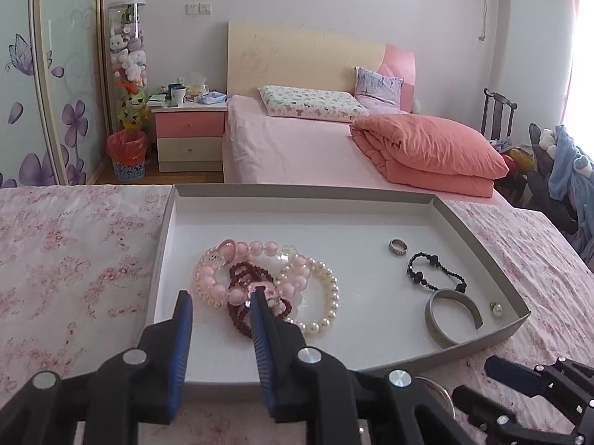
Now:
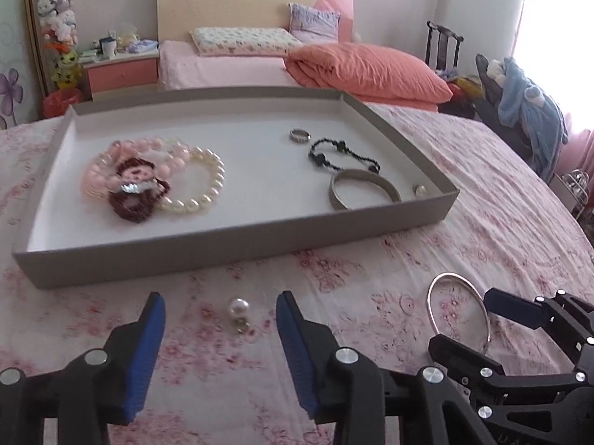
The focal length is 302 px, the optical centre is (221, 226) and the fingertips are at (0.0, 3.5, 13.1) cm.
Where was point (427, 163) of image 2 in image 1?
[506, 283]
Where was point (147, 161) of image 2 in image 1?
[262, 269]
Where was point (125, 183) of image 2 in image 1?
[249, 298]
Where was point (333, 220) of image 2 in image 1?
[439, 354]
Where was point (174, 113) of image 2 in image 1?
[278, 208]
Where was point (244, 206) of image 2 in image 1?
[356, 329]
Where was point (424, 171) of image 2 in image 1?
[502, 288]
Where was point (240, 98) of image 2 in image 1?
[344, 199]
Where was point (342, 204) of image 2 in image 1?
[441, 331]
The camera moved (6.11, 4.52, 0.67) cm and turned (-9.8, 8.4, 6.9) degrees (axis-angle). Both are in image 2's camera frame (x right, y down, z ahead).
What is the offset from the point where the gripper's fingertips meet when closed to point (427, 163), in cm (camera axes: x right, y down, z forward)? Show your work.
Same point in image 1: (506, 283)
Lens distortion: too large to triangulate
Depth by eye: about 23.0 cm
Right of the camera: about 19.3 cm
Down from the camera: about -5.9 cm
Offset = (right, down, depth) - fingertips = (19.3, -5.9, 23.0) - (0.0, 3.5, 13.1) = (19.3, -9.4, 9.9) cm
Would the fingertips close on that exact spot? no
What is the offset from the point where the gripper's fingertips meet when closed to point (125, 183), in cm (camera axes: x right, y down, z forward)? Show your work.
Same point in image 1: (249, 298)
Lens distortion: small
Corrected for the turn = (249, 298) rotated by (9.8, -8.4, -6.9) degrees = (210, 244)
Disparity in x = 210 - 125 = 85 px
Pixels from centre = 210 - 221 = -11 px
Depth = (focal length * move right - pixels from centre * move ahead) / disparity = (302 * 6.11 - (-11) * 0.67) / 85 = (1845.22 - (-7.37)) / 85 = 1852.59 / 85 = 21.8 cm
Right of the camera: about -7.2 cm
Down from the camera: about -3.3 cm
Offset = (right, down, depth) - fingertips = (-7.2, -3.3, 21.8) - (0.0, 3.5, 13.1) = (-7.2, -6.8, 8.7) cm
Would the fingertips close on that exact spot? no
